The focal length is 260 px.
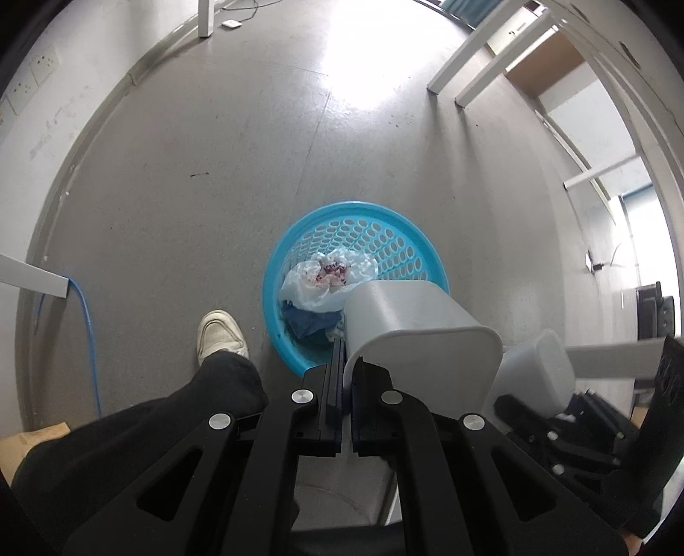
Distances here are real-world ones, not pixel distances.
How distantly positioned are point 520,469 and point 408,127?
3.098 ft

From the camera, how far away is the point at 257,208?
563 millimetres

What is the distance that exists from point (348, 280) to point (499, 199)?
790 millimetres

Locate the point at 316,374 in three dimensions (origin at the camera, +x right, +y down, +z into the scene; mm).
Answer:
(-12, 36, 100)

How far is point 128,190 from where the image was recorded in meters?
0.458

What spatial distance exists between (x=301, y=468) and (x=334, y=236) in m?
0.510

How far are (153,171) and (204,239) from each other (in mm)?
258

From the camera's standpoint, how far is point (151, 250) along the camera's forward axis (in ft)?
1.531

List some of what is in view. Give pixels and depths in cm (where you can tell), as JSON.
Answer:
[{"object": "blue perforated basket", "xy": [384, 239], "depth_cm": 42.3}, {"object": "small grey bin", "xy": [419, 334], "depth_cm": 10.0}, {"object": "white plastic bag", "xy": [329, 278], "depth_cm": 41.6}, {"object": "blue cable", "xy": [91, 348]}]

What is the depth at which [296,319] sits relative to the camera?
0.457 meters

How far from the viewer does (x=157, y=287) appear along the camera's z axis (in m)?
0.461

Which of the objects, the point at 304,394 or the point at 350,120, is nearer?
the point at 304,394

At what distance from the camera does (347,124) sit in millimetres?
689

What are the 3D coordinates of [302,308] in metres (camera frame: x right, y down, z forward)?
(-0.066, 0.038, 0.397)

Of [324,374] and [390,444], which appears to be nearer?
[390,444]

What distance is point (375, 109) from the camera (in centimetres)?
73.8

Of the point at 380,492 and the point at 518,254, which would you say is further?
the point at 518,254

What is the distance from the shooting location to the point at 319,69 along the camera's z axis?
706 millimetres
